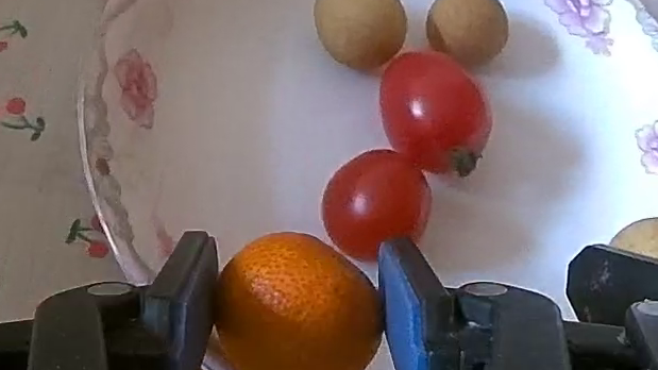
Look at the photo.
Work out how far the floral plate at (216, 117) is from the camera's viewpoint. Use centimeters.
22.0 centimeters.
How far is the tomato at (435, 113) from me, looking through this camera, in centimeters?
That's 21.0 centimeters.
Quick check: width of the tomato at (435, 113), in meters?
Close to 0.030 meters.
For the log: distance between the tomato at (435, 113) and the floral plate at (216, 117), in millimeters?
About 60 millimeters apart.
